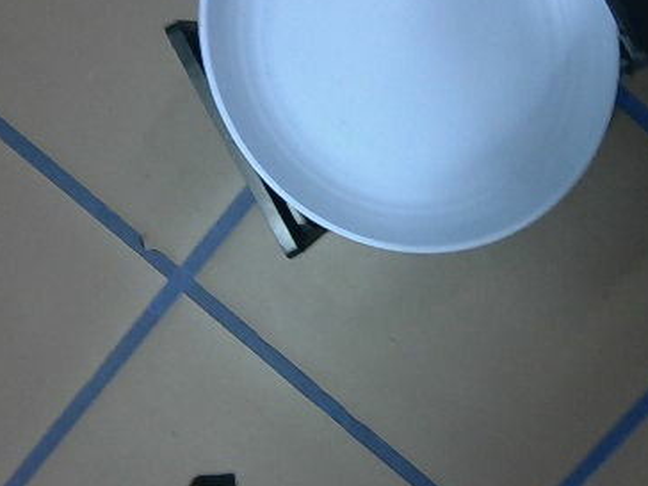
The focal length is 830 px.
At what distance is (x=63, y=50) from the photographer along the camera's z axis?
1.540 ft

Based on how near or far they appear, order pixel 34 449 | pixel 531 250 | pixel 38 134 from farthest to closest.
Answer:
pixel 34 449
pixel 38 134
pixel 531 250

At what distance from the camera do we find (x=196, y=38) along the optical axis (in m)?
0.380

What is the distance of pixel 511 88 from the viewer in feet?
1.303

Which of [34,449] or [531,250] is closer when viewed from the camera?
[531,250]

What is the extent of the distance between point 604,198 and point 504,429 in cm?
14.4

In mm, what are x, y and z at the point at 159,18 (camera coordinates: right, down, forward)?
(-89, -122, 457)

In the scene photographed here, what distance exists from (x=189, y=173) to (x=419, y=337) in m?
0.158

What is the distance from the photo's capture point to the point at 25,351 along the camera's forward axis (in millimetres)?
507

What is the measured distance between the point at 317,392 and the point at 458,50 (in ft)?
0.689

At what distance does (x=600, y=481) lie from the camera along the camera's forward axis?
46.5 centimetres

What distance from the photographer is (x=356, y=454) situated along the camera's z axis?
487mm

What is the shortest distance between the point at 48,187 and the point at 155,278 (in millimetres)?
79

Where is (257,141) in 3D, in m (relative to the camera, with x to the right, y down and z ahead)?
(-0.030, -0.047, 0.382)

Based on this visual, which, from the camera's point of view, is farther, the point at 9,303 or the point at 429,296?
the point at 9,303

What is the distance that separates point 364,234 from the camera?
0.387 m

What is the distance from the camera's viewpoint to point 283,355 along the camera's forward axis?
1.585 feet

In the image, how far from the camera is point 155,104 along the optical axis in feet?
1.530

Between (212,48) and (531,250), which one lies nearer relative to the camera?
(212,48)

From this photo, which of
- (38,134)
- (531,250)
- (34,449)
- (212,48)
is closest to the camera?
(212,48)

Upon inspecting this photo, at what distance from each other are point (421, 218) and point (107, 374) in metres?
0.218

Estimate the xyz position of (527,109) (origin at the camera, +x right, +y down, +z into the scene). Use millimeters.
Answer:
(100, -66, 396)

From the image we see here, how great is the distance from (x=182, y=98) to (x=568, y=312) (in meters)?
0.244
